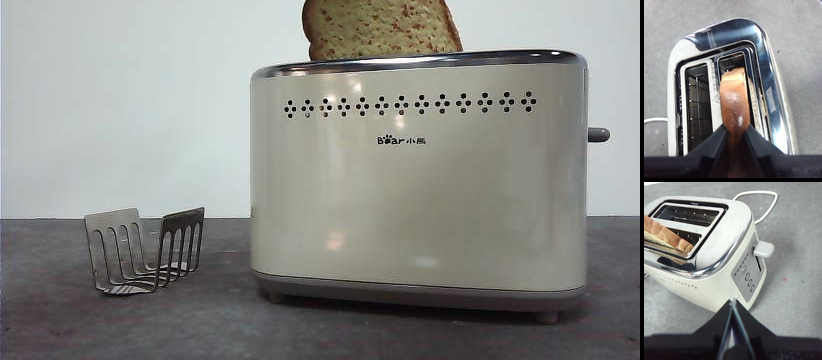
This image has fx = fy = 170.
hey which is further back, point <799, 280> or point <742, 198> Answer: point <742, 198>
How far apart are point <806, 240> and point <799, 280> in real space, point to point? Answer: about 10.9 cm
Compute the depth of point <658, 273> in camera coordinates. Answer: about 26.6 cm
Which of point <762, 336> and point <806, 240> is at the greater distance from the camera? Answer: point <806, 240>
What is the distance between point <730, 293> and point <658, 273>, measured point to point? Answer: about 11.7 cm
Find the depth of point <816, 237>. Answer: about 39.7 cm
Camera distance of point <730, 293>? Answer: about 25.5 cm
